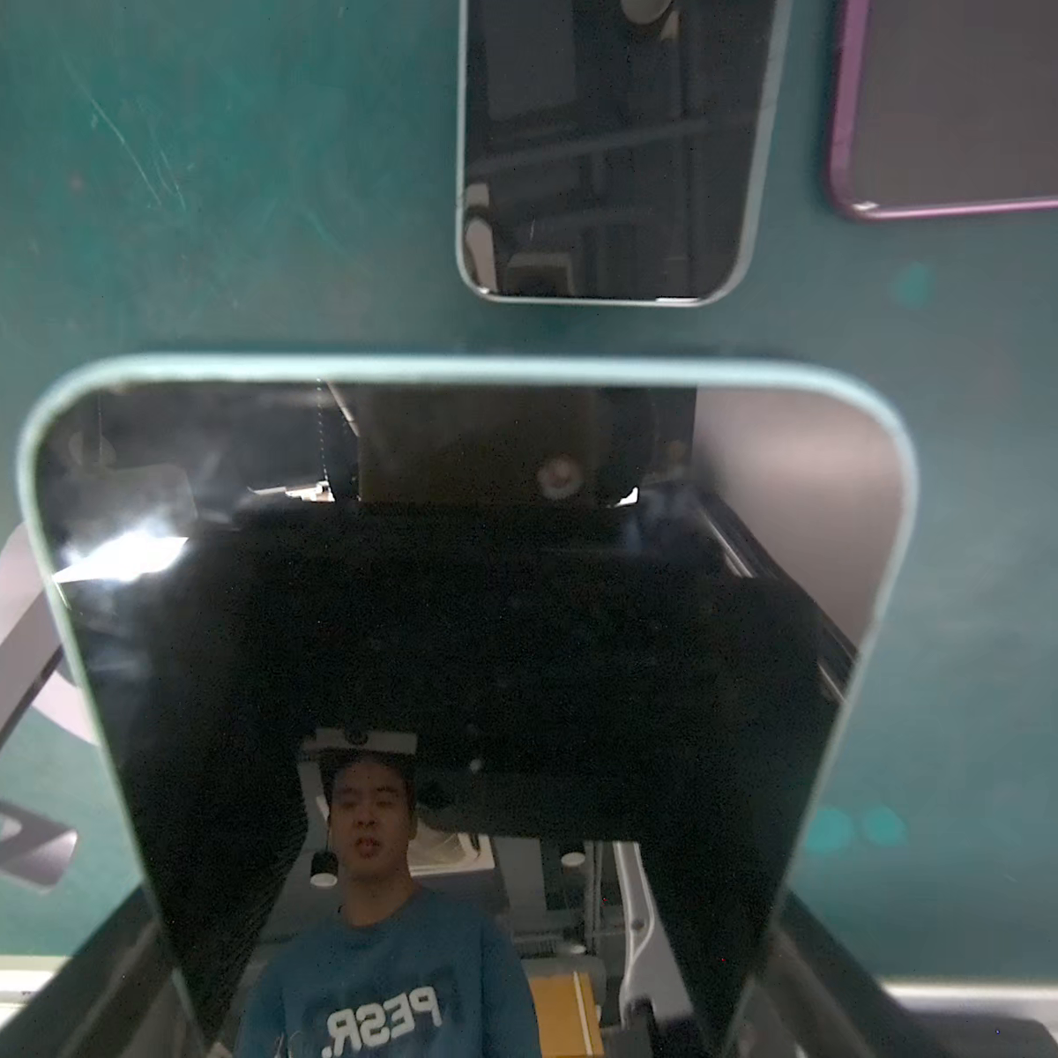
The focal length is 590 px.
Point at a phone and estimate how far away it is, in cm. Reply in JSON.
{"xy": [614, 97], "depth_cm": 14.1}
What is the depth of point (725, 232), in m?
0.146
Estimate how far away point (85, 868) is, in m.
0.233
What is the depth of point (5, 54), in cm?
15.6
